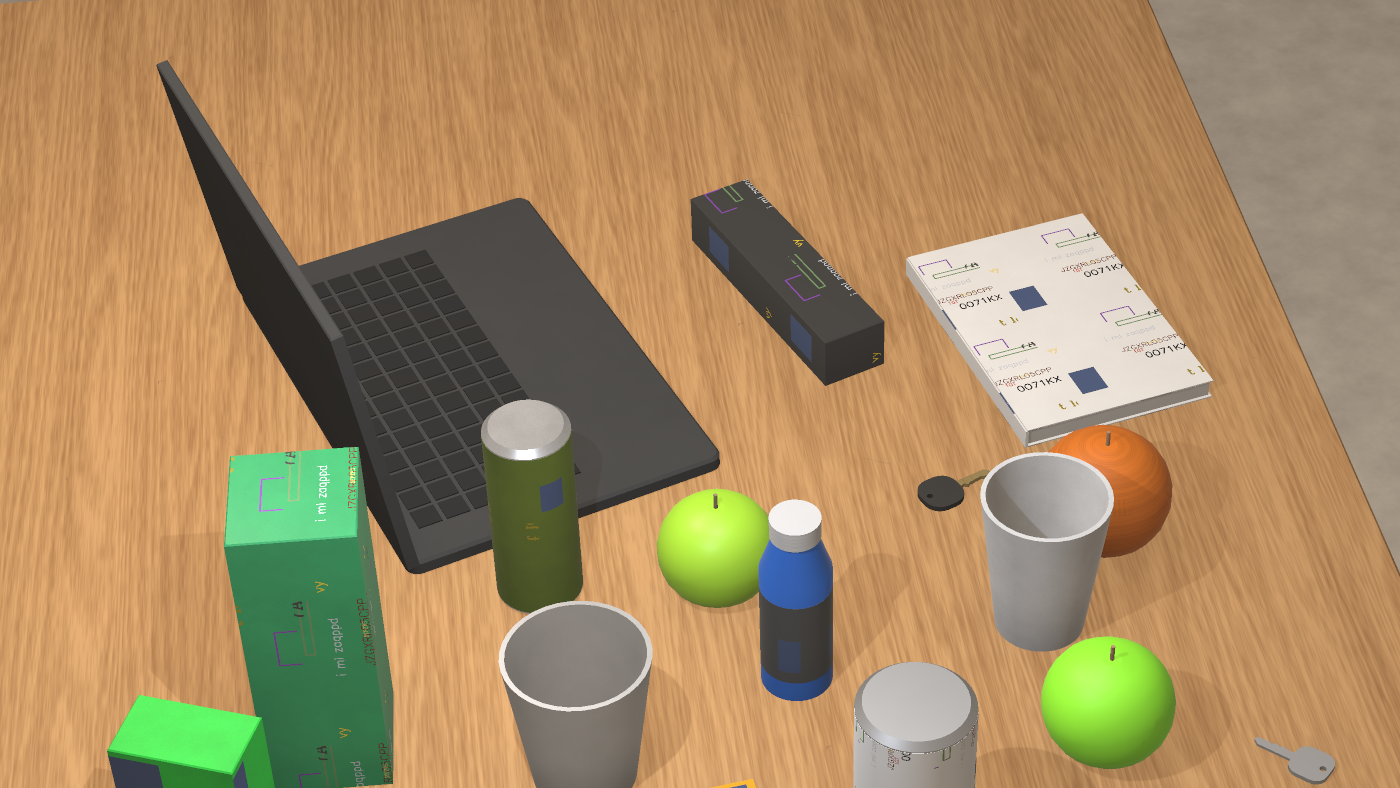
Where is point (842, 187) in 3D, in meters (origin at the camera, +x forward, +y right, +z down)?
(2.098, 0.103, -0.149)

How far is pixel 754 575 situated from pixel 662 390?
0.699 ft

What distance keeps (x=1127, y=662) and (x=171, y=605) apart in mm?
587

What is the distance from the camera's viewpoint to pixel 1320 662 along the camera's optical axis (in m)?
1.725

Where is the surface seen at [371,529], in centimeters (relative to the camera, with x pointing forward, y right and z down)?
(183.8, -20.7, 8.6)

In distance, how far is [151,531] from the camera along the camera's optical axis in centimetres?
184.3

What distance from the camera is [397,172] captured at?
2129mm

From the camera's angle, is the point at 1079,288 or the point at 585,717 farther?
the point at 1079,288

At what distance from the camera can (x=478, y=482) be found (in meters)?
1.849

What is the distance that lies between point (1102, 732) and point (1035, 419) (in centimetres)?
30.7

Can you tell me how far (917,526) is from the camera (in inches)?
71.86

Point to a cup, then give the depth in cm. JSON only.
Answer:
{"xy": [1044, 569], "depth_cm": 168.3}

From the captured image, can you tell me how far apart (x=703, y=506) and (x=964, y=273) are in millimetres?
341

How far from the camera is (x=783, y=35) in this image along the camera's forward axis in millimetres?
2250

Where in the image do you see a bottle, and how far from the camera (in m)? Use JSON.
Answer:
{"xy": [796, 604], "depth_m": 1.662}

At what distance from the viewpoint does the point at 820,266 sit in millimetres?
1967

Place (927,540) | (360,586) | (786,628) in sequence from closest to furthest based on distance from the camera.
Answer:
(360,586) → (786,628) → (927,540)

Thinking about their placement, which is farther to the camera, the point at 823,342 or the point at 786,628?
the point at 823,342

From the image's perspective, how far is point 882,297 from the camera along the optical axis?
2.001m
